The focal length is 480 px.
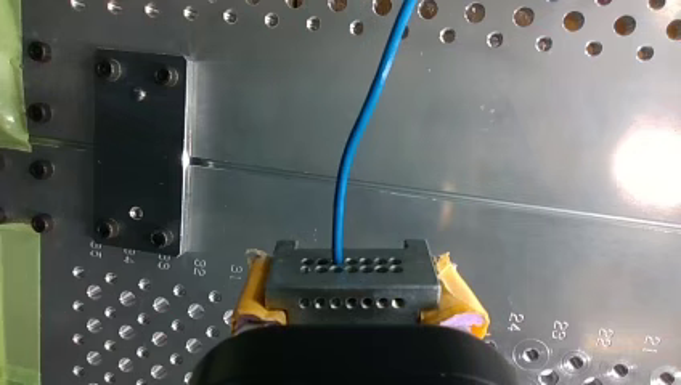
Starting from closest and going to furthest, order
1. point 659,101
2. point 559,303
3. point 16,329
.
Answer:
point 659,101 < point 559,303 < point 16,329

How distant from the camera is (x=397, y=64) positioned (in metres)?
0.22

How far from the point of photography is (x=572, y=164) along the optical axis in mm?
212

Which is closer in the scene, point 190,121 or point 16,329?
point 190,121

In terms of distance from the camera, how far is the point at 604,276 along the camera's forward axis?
21.8 cm

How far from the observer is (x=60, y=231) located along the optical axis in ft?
0.87

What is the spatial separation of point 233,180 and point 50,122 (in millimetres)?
103

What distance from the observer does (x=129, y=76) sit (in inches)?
9.29

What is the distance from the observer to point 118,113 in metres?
0.24

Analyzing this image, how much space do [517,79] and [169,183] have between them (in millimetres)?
172

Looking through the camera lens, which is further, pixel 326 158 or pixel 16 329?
pixel 16 329

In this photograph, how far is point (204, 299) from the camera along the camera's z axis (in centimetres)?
25.7

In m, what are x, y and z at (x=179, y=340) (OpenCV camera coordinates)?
(-0.089, 0.073, 0.264)

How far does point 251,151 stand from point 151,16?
7.9cm

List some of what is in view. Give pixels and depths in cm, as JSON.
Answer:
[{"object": "black plate", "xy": [138, 153], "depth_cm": 24.3}]

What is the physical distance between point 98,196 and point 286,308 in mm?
183

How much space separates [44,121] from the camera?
25.2 cm

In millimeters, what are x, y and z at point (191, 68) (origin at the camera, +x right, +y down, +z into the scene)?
(-72, -66, 233)
